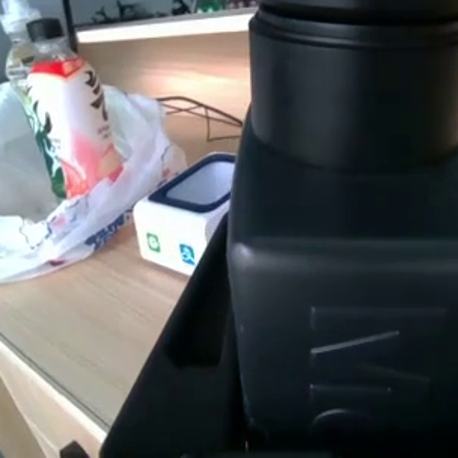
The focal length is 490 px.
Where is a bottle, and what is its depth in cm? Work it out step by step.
Pixel: (70, 124)
Edges: (33, 114), (103, 96)
Size in the image = sqrt((103 - 33)**2 + (114 - 96)**2) = 72 px
True size ~ 6.9 cm
Depth = focal length * true size / size in the image = 490 * 6.9 / 72 = 47.0 cm
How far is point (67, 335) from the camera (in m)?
0.415
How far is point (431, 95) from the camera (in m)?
0.064
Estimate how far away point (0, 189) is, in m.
0.602
